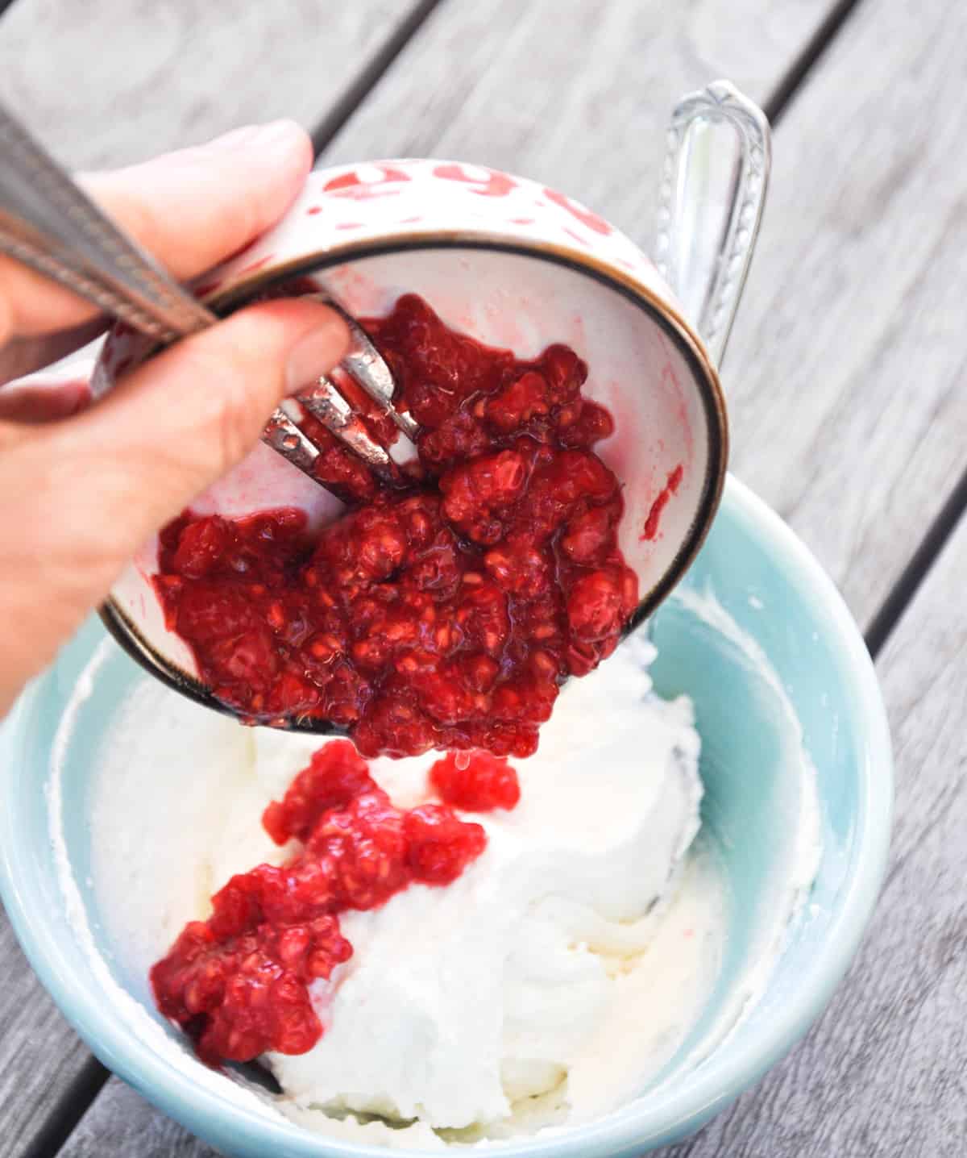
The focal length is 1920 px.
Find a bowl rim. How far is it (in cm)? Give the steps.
Pixel: (491, 243)
Edge pixels: (102, 605), (685, 322)
Apparent span = √((685 − 102)² + (605 − 322)²) = 648 px
True span ≈ 10.2 cm
Distance = focal length × true span / apparent span = 1920 × 10.2 / 648 = 30.2 cm
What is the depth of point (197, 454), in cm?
28.8
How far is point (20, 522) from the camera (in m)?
0.280
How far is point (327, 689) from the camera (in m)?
0.348
